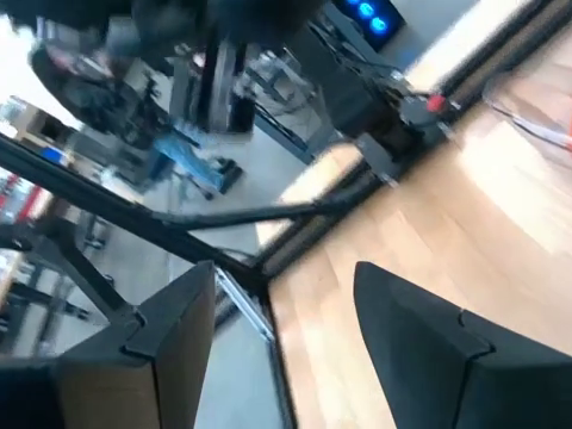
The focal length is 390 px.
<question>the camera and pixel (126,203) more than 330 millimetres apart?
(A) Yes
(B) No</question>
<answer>A</answer>
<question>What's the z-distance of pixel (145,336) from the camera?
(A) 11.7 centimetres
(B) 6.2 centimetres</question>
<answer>B</answer>
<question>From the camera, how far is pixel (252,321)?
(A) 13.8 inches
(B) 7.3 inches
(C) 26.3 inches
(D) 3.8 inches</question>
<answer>C</answer>
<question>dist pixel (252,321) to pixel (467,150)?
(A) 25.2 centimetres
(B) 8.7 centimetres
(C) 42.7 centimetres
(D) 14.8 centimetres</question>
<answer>C</answer>
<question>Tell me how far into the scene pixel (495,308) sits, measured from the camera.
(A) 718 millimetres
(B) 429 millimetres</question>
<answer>B</answer>
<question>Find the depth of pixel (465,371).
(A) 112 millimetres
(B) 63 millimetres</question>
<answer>B</answer>
